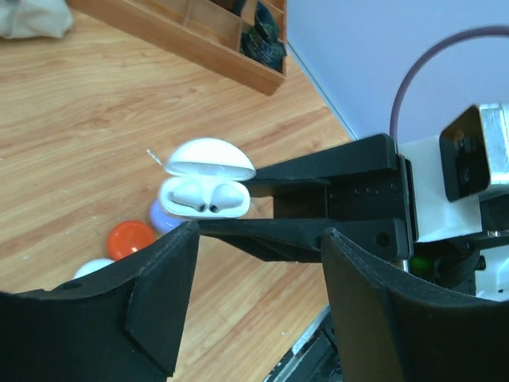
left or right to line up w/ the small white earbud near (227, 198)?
left
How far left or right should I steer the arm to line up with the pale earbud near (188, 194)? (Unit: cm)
3.5 centimetres left
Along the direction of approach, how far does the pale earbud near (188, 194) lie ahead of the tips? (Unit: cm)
~1.6 centimetres
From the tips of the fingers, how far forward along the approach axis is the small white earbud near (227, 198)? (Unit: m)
~0.021 metres
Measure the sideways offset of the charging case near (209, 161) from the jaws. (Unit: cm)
2.4 centimetres left
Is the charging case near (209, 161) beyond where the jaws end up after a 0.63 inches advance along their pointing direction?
yes
